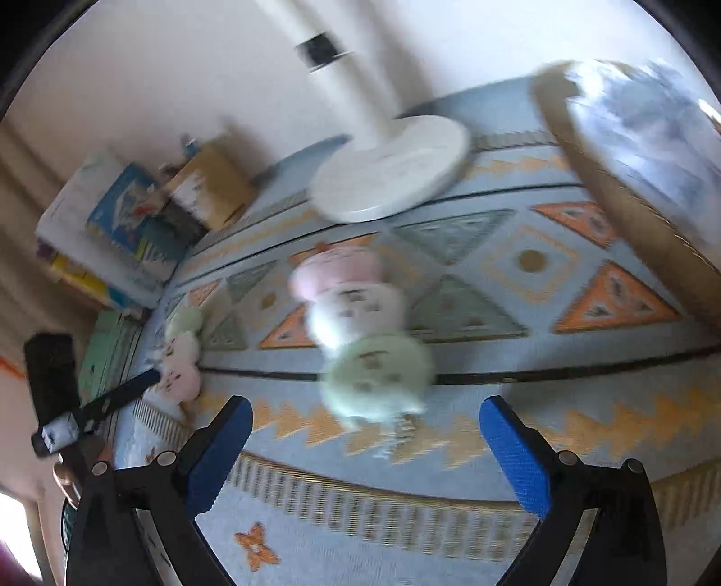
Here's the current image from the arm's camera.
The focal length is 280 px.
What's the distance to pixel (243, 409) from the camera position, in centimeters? 9.3 centimeters
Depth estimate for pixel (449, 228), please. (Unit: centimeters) 18.7 centimeters
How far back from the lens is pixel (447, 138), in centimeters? 21.8 centimeters
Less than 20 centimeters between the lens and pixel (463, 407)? Yes
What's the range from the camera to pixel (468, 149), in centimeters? 21.6 centimeters
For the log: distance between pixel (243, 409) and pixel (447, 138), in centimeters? 27.3 centimeters
